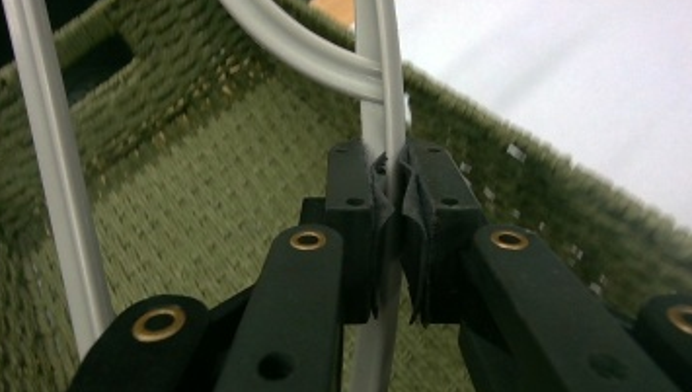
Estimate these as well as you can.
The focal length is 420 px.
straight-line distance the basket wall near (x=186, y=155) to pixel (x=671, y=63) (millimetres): 363
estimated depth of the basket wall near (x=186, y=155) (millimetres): 341
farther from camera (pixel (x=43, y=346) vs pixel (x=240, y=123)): pixel (x=240, y=123)
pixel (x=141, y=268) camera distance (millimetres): 293
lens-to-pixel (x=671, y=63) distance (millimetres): 284
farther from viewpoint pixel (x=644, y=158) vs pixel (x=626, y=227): pixel (x=644, y=158)
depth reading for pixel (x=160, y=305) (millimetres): 66
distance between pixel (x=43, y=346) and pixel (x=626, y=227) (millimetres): 332
